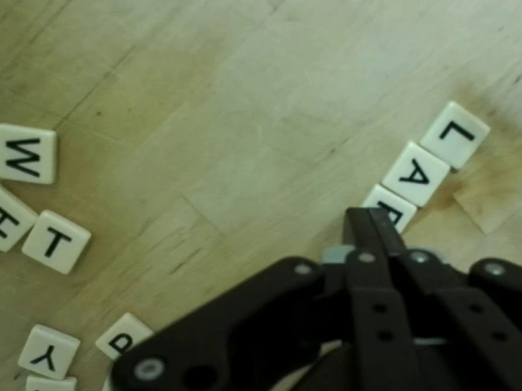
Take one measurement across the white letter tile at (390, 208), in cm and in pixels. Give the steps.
Real size ≈ 1.9 cm
Edge pixels: (369, 193), (409, 221)
Size in the image = √((409 - 369)² + (221 - 193)²) = 49 px
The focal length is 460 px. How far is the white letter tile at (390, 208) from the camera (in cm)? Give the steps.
Depth = focal length · real size / size in the image = 460 · 1.9 / 49 = 17.8 cm
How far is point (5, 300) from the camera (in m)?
0.18
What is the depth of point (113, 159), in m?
0.16
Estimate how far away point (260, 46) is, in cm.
15.4
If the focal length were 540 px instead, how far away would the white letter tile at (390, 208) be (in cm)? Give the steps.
Depth = focal length · real size / size in the image = 540 · 1.9 / 49 = 20.9 cm
